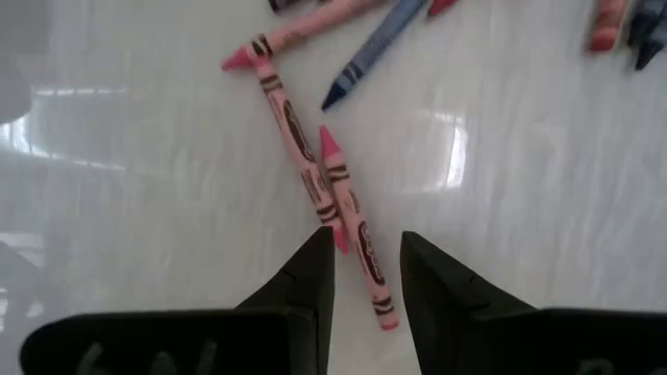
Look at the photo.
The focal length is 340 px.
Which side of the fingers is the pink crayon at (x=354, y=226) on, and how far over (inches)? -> left by 0.1 inches
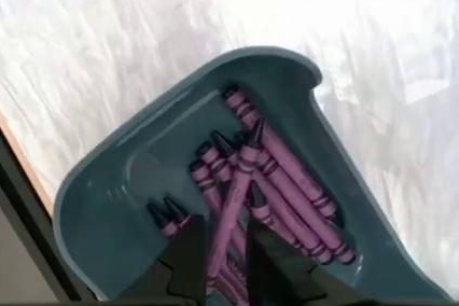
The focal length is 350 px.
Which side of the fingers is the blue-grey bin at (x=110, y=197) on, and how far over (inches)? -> left by 2.0 inches
